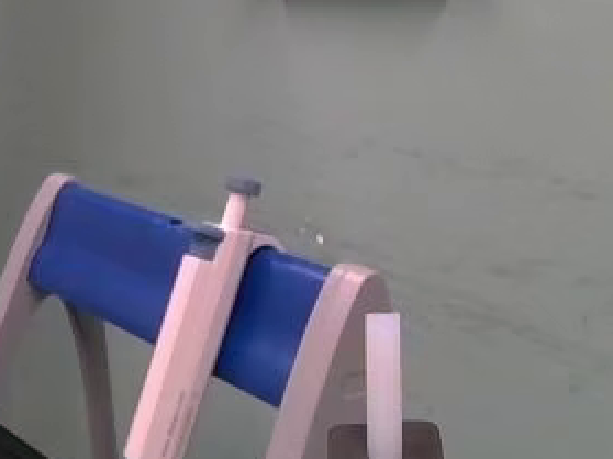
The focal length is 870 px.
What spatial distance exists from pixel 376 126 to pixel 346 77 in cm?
6.6

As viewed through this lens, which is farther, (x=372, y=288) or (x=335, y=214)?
(x=335, y=214)

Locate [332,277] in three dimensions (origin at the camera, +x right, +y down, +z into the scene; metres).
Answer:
(0.012, 0.021, 0.402)

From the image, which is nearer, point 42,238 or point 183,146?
point 42,238

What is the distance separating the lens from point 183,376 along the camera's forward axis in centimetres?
42.7

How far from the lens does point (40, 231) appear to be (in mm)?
582

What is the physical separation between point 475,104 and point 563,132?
0.299 ft

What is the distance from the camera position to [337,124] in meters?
0.901

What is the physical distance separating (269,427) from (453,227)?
31.5cm

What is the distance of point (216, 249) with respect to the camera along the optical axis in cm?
42.9

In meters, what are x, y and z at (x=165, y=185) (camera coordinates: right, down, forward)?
(-0.176, -0.057, 1.096)

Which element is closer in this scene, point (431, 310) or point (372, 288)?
point (372, 288)

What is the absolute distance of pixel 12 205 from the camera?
1.352 m

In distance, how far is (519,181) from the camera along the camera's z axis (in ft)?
2.501

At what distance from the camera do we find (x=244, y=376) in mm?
431

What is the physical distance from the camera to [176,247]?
19.46 inches

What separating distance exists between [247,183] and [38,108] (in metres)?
0.951
